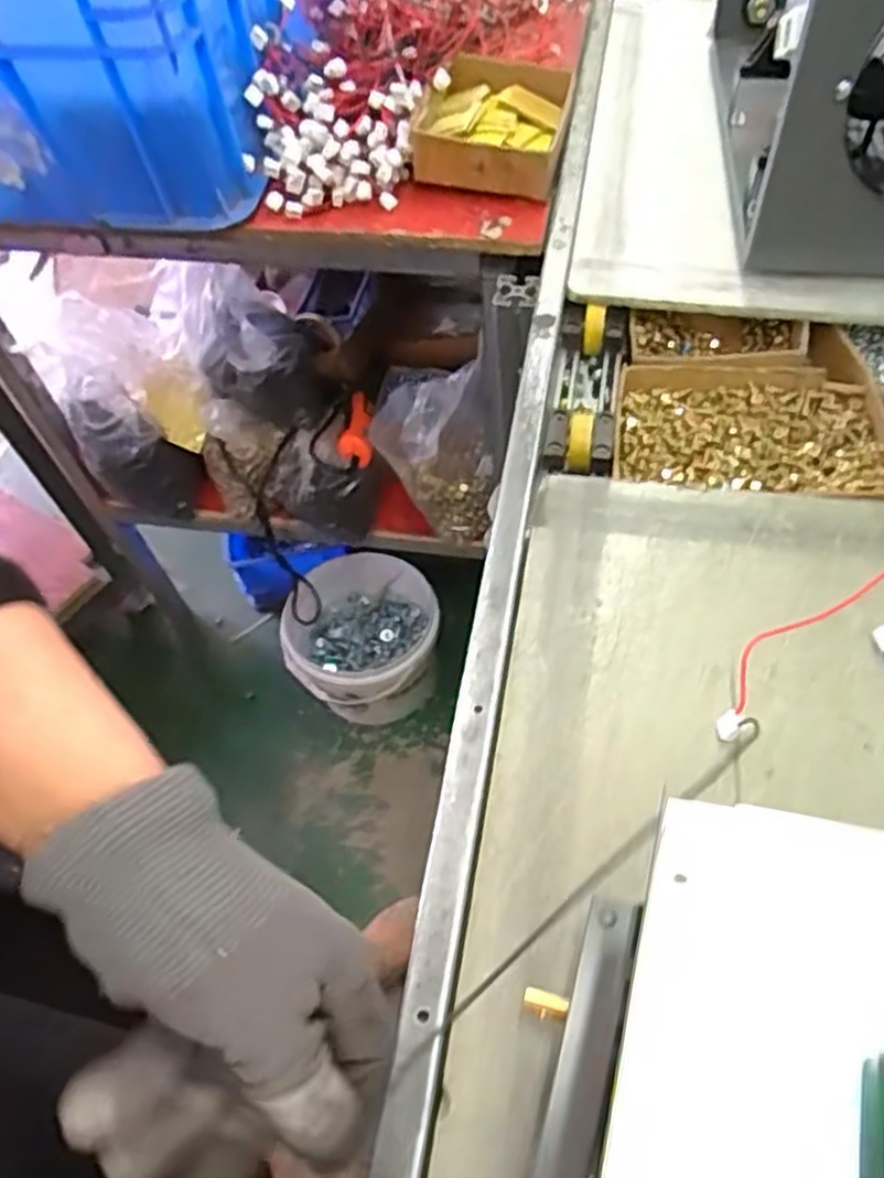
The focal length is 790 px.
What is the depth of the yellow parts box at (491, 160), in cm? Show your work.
Endpoints: (414, 117), (564, 142)
Real size ≈ 14.8 cm
Size in the image = √((564 - 414)² + (142 - 117)²) = 152 px
Distance from the camera = focal length · real size / size in the image = 790 · 14.8 / 152 = 76.9 cm
